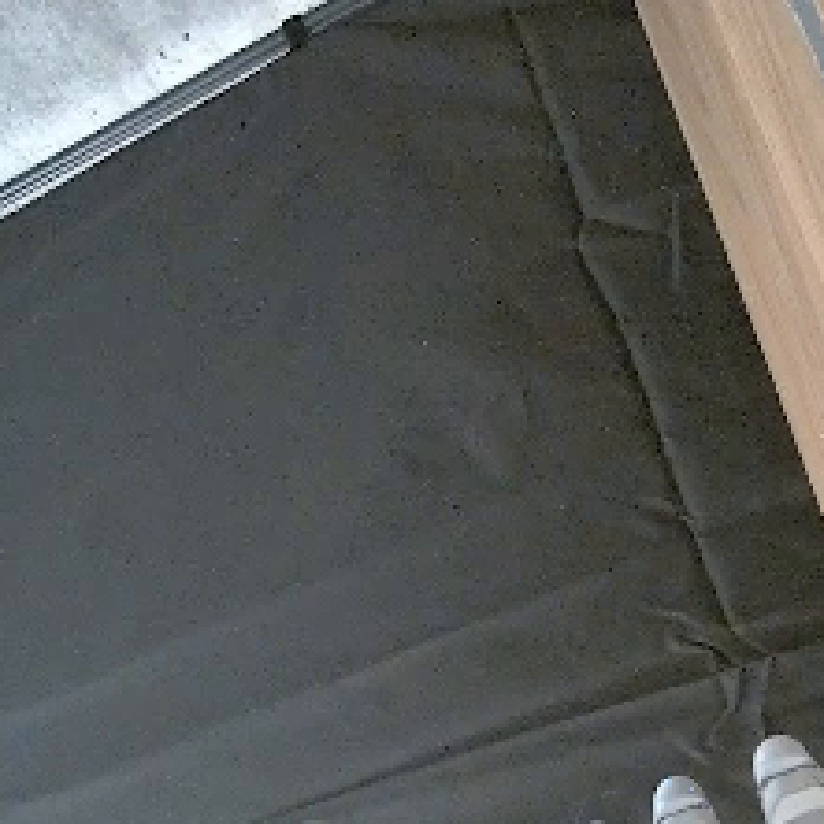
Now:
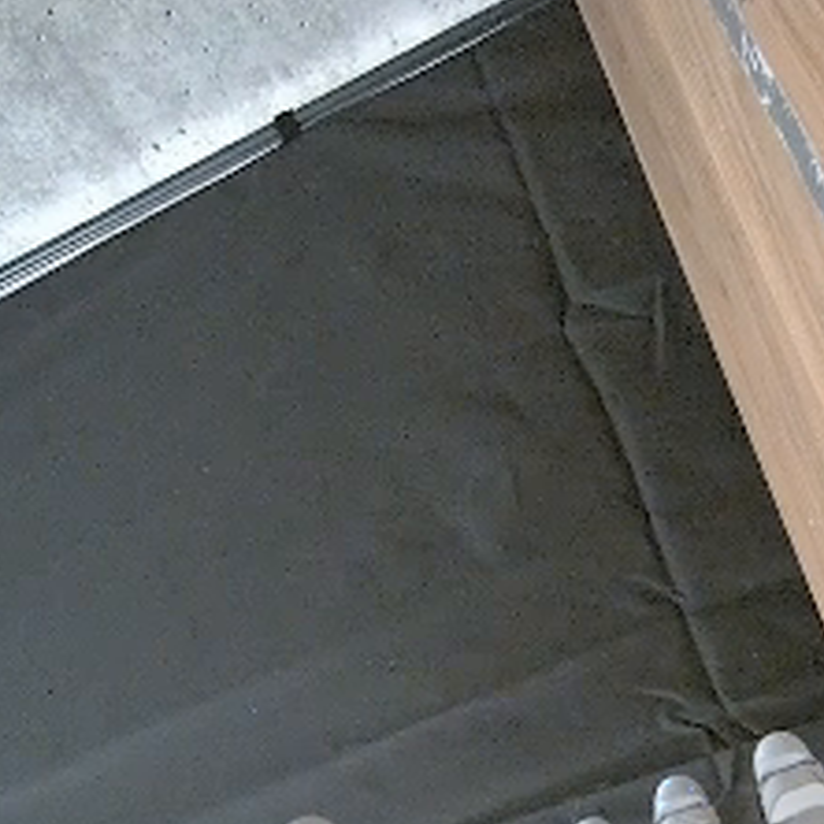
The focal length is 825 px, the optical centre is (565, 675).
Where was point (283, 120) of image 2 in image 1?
[292, 25]
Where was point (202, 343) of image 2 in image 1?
[212, 260]
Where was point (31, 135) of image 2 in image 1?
[33, 40]
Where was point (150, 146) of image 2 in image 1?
[155, 53]
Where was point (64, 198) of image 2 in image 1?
[70, 108]
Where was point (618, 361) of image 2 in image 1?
[632, 278]
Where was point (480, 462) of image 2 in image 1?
[492, 381]
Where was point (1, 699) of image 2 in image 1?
[22, 616]
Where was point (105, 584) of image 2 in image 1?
[120, 503]
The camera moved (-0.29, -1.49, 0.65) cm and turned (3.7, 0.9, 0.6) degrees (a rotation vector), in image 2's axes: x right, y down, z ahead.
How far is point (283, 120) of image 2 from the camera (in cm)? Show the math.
Same point in image 1: (292, 25)
Lens distortion: small, but non-square pixels can throw off triangulation
Depth by eye ≈ 90.0 cm
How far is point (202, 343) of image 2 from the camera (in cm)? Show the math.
Same point in image 1: (212, 260)
Lens distortion: small, but non-square pixels can throw off triangulation
Depth by eye ≈ 81.9 cm
